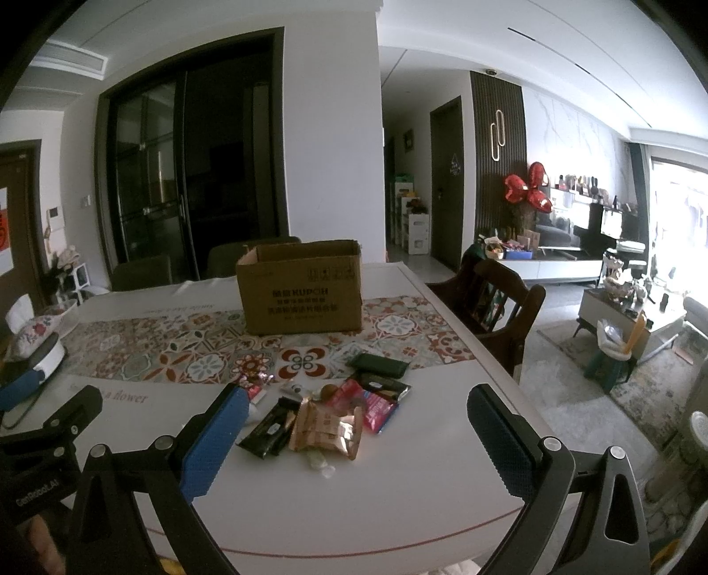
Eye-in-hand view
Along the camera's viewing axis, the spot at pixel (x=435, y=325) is 53 cm out.
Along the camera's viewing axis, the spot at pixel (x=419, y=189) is 376 cm out.
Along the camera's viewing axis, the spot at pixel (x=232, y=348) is 48 cm out.
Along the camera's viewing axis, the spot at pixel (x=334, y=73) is 119 cm out.
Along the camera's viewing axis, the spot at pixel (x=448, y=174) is 290 cm out.
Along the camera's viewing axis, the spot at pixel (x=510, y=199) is 228 cm out.
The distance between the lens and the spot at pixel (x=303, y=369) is 42 cm.
